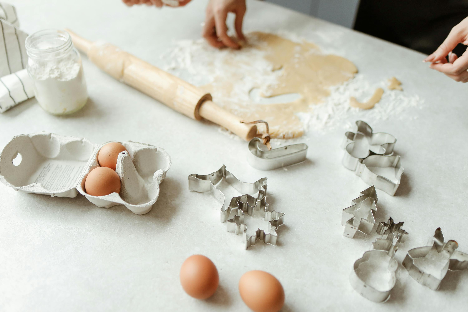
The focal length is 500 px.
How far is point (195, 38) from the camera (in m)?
0.998
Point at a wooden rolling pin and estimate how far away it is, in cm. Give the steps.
Pixel: (161, 85)
Edge pixels: (65, 29), (253, 135)
Size in the image = √((253 - 65)² + (135 - 29)²) = 216 px
True size ≈ 36.0 cm
Distance = focal length · true size / size in the image = 500 · 36.0 / 216 = 83.3 cm
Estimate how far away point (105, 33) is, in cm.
100.8
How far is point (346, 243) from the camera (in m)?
0.660
